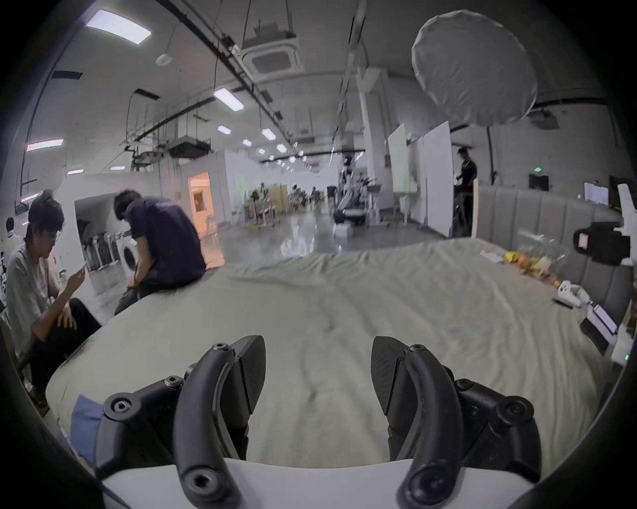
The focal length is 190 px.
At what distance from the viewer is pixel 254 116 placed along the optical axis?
5.487 meters

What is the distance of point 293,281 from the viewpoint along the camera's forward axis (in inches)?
29.01

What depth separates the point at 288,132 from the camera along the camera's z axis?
6.467 meters

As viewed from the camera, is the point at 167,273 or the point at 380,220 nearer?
the point at 167,273

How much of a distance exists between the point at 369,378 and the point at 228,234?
5587 mm

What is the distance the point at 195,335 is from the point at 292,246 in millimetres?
2727

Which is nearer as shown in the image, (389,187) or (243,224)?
(389,187)

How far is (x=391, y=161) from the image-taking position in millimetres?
4028

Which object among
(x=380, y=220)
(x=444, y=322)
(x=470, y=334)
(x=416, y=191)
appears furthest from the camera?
(x=380, y=220)

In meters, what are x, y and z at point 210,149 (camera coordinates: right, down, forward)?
(-4.084, -3.991, 5.635)

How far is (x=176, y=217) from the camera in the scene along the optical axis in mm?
805

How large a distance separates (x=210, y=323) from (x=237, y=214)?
21.919ft

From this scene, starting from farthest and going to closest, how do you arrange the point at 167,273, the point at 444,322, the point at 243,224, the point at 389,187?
the point at 243,224 > the point at 389,187 > the point at 167,273 > the point at 444,322

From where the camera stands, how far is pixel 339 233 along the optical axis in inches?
130.27

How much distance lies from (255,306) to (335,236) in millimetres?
2929

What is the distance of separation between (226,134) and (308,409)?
831.4cm

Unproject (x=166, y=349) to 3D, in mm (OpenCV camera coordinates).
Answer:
(-439, 270, 380)

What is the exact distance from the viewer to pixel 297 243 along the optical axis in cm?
334.1

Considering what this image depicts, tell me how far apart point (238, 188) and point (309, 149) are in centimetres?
311.7

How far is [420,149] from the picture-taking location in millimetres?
2921

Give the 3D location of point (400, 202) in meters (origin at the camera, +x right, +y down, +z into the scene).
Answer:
(2.118, -1.382, 4.508)

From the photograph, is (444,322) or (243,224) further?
(243,224)

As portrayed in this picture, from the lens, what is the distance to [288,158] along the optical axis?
6.551 m
